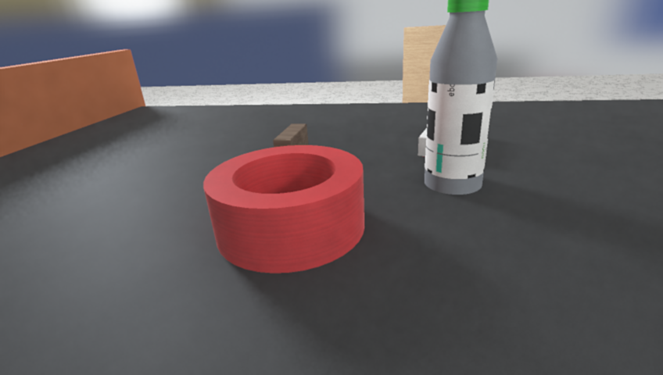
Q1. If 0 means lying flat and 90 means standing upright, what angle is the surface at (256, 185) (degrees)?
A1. 90

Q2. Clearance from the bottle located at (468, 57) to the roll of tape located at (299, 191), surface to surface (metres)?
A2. 0.08

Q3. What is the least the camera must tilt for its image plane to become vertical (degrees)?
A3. 25

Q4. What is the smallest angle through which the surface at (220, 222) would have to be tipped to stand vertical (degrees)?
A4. 1

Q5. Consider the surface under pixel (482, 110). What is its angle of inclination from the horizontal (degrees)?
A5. 90

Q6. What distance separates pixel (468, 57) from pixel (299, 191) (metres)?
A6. 0.16

